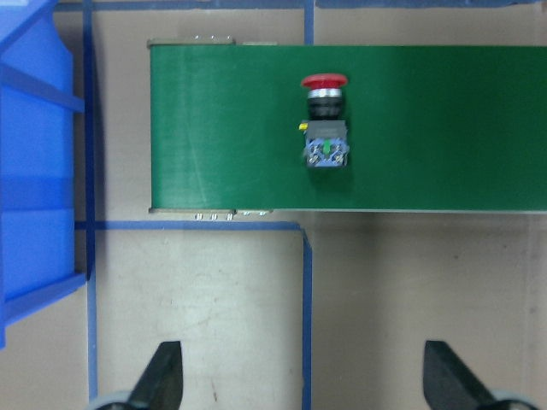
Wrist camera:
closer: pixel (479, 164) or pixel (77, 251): pixel (479, 164)
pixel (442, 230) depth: 0.430 m
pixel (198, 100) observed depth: 0.358 m
